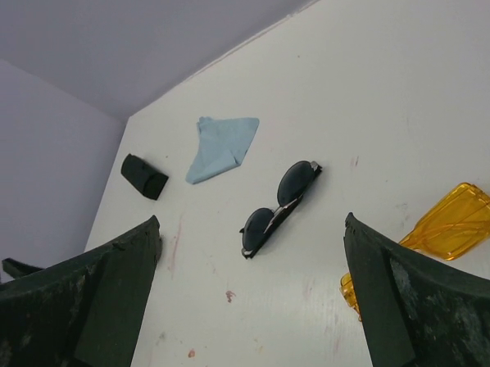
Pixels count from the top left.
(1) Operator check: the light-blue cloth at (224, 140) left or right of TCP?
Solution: That's left.
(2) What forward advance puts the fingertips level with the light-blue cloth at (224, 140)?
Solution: Around 32 cm forward.
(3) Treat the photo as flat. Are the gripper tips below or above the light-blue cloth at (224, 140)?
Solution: The gripper tips appear below the light-blue cloth at (224, 140) in the photo.
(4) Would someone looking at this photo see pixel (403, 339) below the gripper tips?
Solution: Yes.
